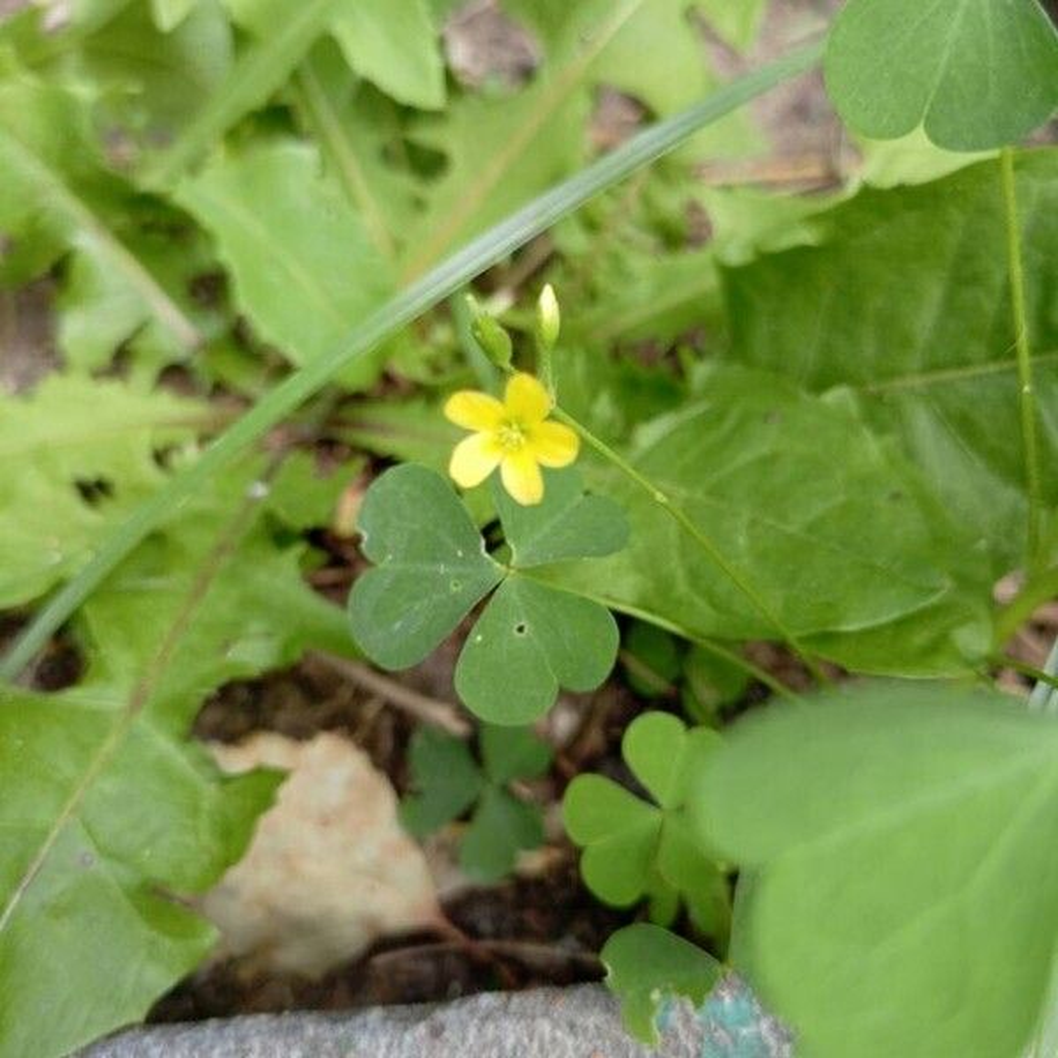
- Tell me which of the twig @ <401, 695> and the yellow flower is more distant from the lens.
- The twig.
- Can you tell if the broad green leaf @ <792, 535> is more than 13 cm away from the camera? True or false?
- True.
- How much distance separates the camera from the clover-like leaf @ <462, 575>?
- 16.4 cm.
